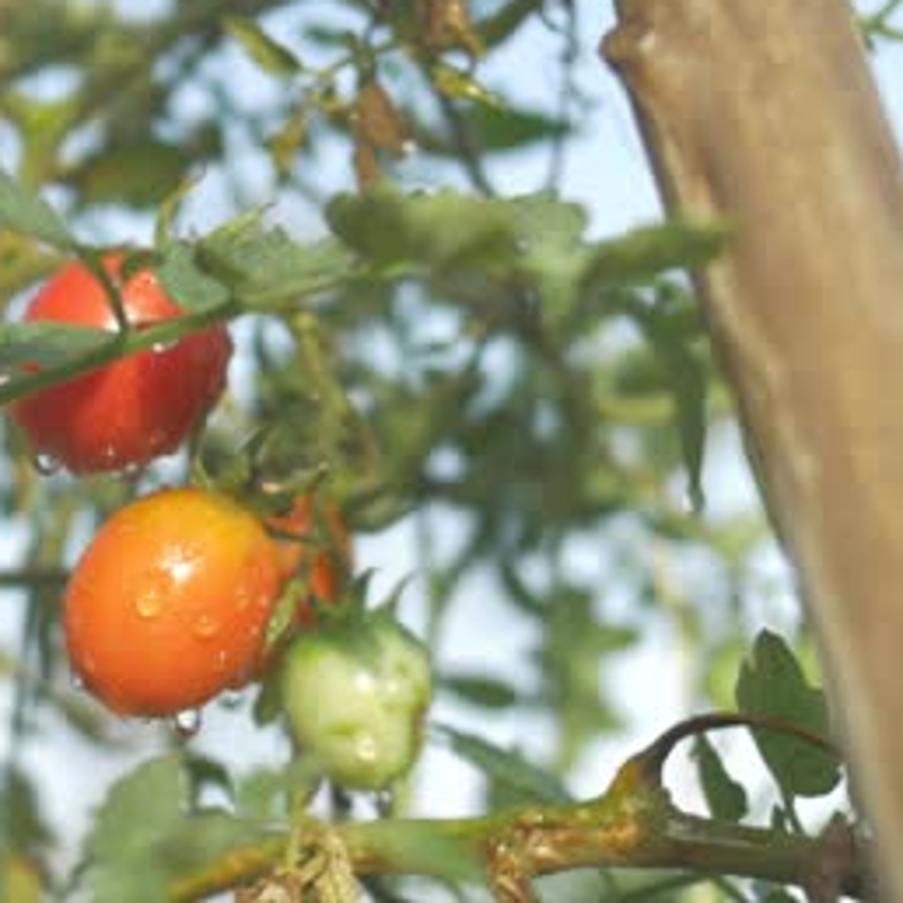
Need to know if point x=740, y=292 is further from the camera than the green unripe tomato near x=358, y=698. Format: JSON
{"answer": false}
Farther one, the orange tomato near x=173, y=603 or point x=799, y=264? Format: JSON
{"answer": "orange tomato near x=173, y=603"}
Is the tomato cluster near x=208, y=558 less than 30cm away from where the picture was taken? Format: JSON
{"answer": false}
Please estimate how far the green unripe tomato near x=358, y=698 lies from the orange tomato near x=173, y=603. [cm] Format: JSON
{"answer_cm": 4.2}
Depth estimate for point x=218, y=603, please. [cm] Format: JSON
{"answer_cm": 66.4}
